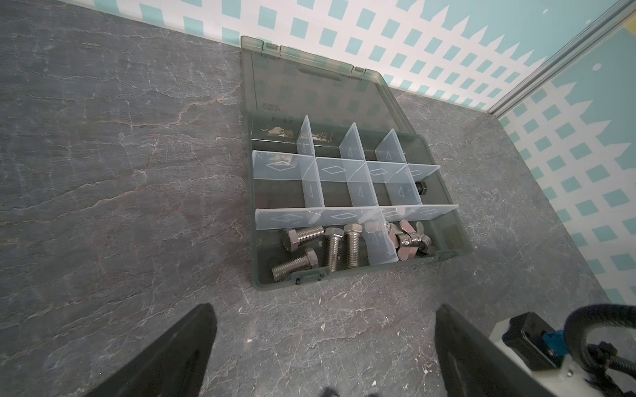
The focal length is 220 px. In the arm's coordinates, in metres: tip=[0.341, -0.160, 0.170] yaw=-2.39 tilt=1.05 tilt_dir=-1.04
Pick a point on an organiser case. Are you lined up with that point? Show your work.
Organiser case: pixel (310, 89)
Going straight down, the gripper lands at: (262, 329)
Error right in the picture ≈ 0.040 m
Error up in the picture ≈ 0.359 m
Picture right, in the arm's axes = (cos(yaw), sin(yaw)) = (cos(-2.39), sin(-2.39)) = (-0.731, -0.683)
Picture up, in the arm's axes = (-sin(yaw), cos(yaw)) = (0.683, -0.731)
Move = error right × picture right + error up × picture up = 0.040 × (-0.731, -0.683) + 0.359 × (0.683, -0.731) = (0.216, -0.290) m
Goal = tip + move = (0.341, -0.160) + (0.216, -0.290) = (0.557, -0.450) m
Length of the move = √(0.216² + (-0.290)²) = 0.362 m
Lined up (within 0.02 m)? 0.362 ≥ 0.02, so no
